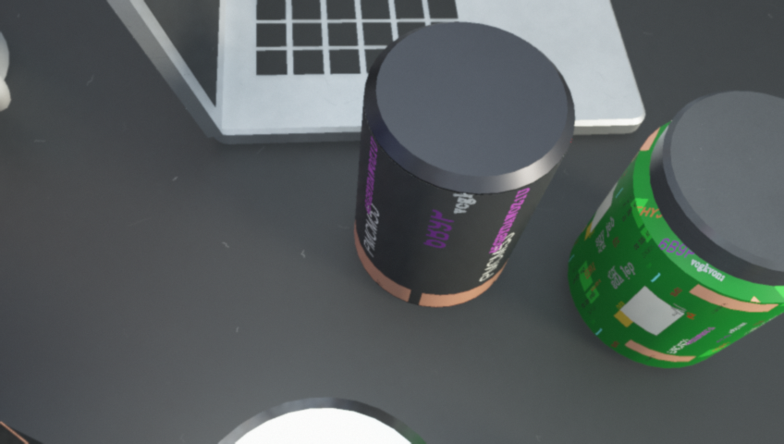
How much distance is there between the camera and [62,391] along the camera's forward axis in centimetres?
28.5

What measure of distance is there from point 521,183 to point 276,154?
161 millimetres

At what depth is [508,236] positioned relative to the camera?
0.262m

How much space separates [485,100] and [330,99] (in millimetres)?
135

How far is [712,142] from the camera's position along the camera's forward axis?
239mm

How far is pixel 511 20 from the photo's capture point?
38.7 centimetres

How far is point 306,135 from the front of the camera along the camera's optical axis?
13.56 inches

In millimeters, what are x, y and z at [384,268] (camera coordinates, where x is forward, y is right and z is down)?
(295, -3, 20)

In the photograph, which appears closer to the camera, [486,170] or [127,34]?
[486,170]

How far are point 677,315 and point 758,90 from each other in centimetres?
20.1

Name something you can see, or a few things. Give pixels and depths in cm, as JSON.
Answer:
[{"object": "jar", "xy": [689, 235], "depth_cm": 23.0}]

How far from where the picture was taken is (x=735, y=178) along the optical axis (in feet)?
0.765

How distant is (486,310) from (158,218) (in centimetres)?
16.0

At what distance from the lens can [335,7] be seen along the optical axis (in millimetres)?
379

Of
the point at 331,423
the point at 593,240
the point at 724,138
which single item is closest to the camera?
the point at 331,423

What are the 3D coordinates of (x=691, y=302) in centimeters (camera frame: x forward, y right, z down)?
(24.8, 10.8, 2.9)

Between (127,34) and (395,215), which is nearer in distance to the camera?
(395,215)

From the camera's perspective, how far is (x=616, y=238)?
26.7cm
